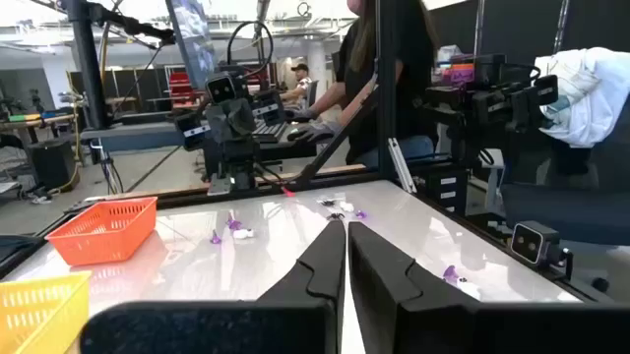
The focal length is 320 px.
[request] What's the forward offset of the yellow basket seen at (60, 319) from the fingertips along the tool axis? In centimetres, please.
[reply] 14.4
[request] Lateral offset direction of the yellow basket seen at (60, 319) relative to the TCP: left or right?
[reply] left
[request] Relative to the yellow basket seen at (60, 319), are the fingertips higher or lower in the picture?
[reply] higher
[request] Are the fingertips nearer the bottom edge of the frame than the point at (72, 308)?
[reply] no
